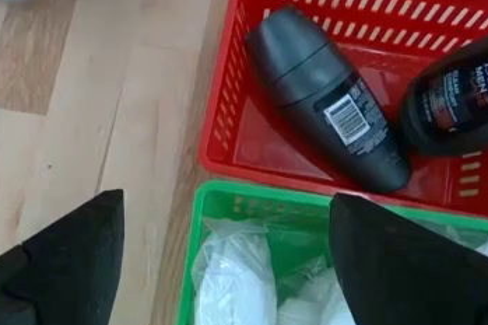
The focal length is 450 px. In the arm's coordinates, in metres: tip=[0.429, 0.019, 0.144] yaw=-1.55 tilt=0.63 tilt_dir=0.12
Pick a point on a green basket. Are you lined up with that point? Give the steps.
Green basket: at (292, 210)
Spot straight below the gripper: (223, 225)
Error right in the image ≈ 0.034 m
Error up in the image ≈ 0.008 m
Image right, in the arm's axes = (cos(yaw), sin(yaw)) = (cos(-1.55), sin(-1.55)) = (0.021, -1.000)
Image up, in the arm's axes = (-sin(yaw), cos(yaw)) = (1.000, 0.021)
Move = error right · image right + error up · image up = 0.034 · (0.021, -1.000) + 0.008 · (1.000, 0.021) = (0.009, -0.034) m
Target = tip + move = (0.429, 0.019) + (0.009, -0.034) = (0.438, -0.015) m
Length of the move = √(0.009² + (-0.034)²) = 0.035 m
Lined up (within 0.02 m)? 0.035 ≥ 0.02, so no
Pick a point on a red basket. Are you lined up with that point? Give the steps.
Red basket: at (399, 20)
Spot straight below the gripper: (223, 225)
Error right in the image ≈ 0.098 m
Error up in the image ≈ 0.112 m
Image right, in the arm's axes = (cos(yaw), sin(yaw)) = (cos(-1.55), sin(-1.55)) = (0.021, -1.000)
Image up, in the arm's axes = (-sin(yaw), cos(yaw)) = (1.000, 0.021)
Move = error right · image right + error up · image up = 0.098 · (0.021, -1.000) + 0.112 · (1.000, 0.021) = (0.114, -0.096) m
Target = tip + move = (0.429, 0.019) + (0.114, -0.096) = (0.543, -0.077) m
Length of the move = √(0.114² + (-0.096)²) = 0.149 m
Lined up (within 0.02 m)? 0.149 ≥ 0.02, so no
